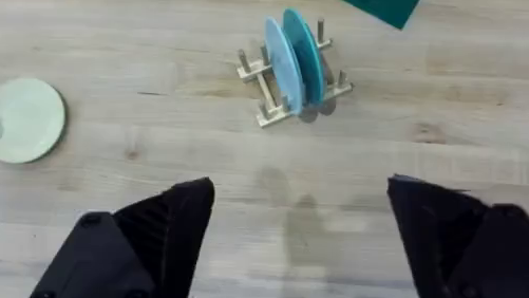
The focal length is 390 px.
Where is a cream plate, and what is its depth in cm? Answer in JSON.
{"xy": [22, 119], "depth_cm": 51.1}
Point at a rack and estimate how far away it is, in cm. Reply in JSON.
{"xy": [276, 114], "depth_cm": 48.7}
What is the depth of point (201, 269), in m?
0.47
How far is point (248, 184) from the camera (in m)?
0.49
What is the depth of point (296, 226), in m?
0.48
